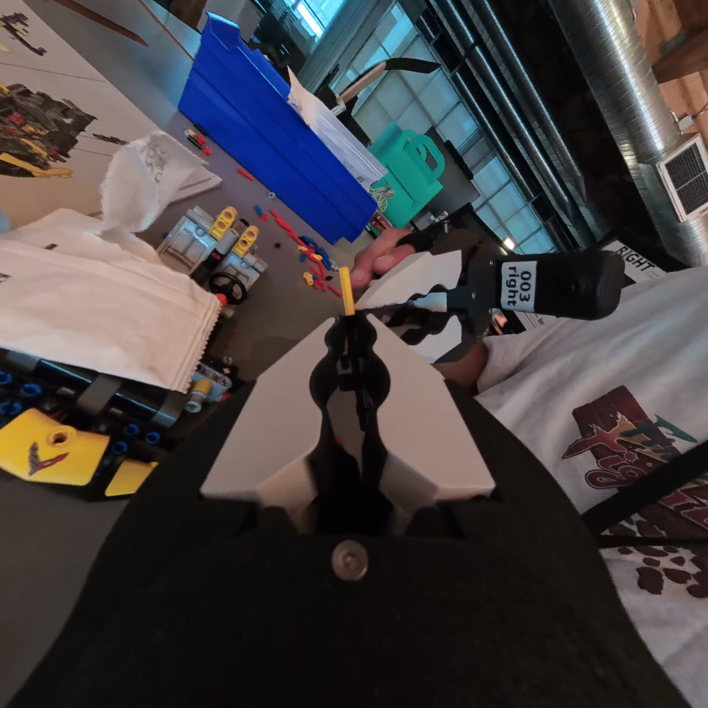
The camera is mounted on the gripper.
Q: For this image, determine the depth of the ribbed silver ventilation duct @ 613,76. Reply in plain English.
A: The depth is 102.8 inches.
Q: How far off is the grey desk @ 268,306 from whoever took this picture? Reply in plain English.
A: 10.7 inches or so.
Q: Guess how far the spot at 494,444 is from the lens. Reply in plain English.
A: Approximately 3.0 inches.
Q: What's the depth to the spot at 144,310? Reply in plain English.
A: That's 4.9 inches.
